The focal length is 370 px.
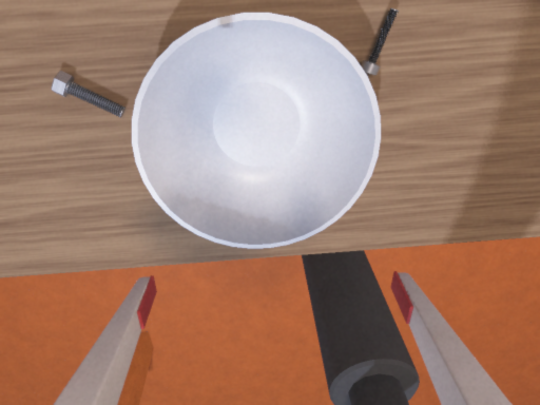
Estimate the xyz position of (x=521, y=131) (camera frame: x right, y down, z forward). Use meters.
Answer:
(0.174, -0.049, 0.259)

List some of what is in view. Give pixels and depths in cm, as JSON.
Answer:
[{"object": "bolt", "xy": [379, 45], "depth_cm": 21.9}, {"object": "bowl", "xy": [255, 130], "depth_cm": 24.4}]

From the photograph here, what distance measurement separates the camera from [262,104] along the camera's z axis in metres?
0.236

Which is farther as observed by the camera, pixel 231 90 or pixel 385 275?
pixel 385 275

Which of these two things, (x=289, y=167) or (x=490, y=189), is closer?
(x=289, y=167)

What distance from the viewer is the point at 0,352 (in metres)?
1.503

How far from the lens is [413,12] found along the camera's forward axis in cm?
21.7

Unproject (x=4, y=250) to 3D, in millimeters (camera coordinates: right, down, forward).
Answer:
(-202, 37, 286)

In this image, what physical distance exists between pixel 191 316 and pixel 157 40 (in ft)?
4.512

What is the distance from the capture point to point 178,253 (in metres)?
0.296

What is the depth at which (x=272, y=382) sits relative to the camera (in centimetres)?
169.5

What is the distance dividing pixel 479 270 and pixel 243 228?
4.732 feet

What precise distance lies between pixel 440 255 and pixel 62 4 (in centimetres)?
141.1

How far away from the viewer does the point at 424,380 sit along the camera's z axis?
5.739 feet

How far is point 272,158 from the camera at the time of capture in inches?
10.02

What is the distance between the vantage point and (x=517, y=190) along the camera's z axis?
283mm

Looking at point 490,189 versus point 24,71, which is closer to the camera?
point 24,71

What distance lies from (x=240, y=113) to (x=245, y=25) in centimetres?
6.2
